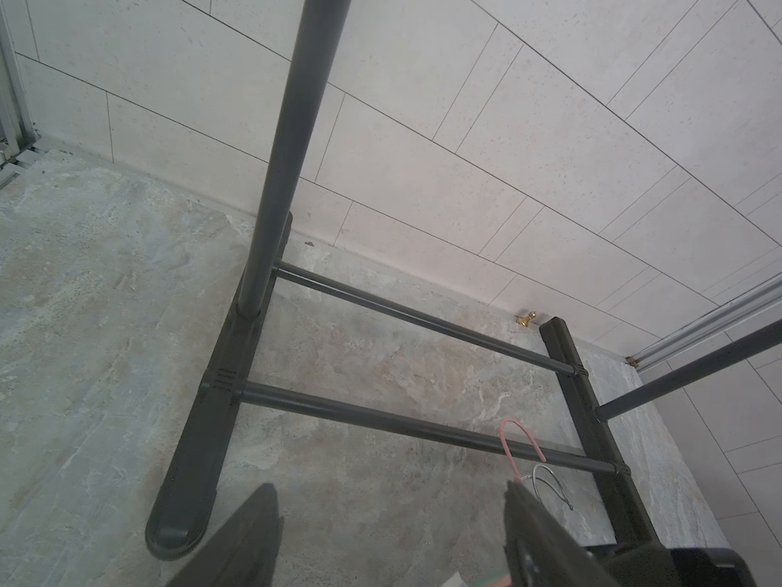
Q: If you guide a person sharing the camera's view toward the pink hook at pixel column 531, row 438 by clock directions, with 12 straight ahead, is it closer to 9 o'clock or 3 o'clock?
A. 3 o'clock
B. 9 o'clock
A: A. 3 o'clock
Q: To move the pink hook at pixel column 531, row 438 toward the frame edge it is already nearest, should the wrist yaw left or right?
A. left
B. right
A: A. left
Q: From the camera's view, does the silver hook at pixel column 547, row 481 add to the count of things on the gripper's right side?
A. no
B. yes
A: B. yes
